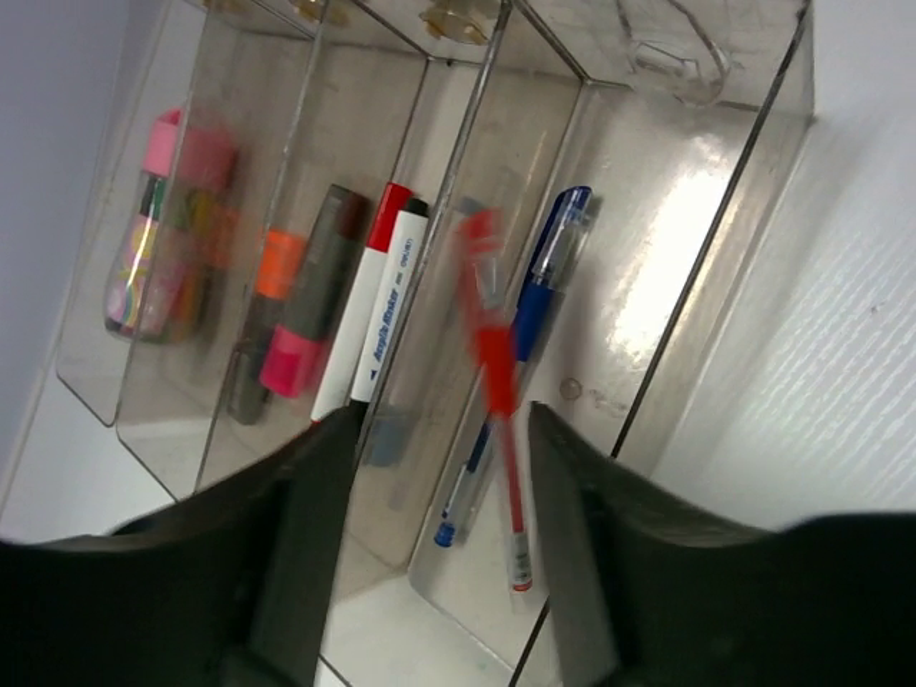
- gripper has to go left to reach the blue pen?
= Nope.
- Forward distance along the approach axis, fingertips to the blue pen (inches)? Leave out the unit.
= 3.4
